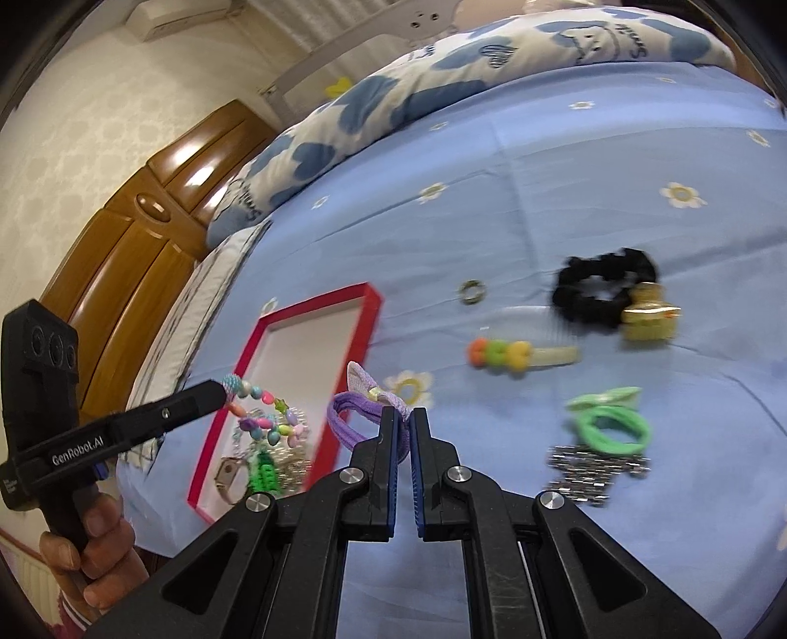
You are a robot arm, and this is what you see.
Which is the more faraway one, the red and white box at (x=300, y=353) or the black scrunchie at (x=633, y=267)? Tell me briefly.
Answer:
That would be the red and white box.
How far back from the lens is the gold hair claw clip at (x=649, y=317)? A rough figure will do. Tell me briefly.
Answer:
The depth is 142 mm.
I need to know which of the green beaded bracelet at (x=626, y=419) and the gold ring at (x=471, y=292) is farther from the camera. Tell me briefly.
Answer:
The gold ring.
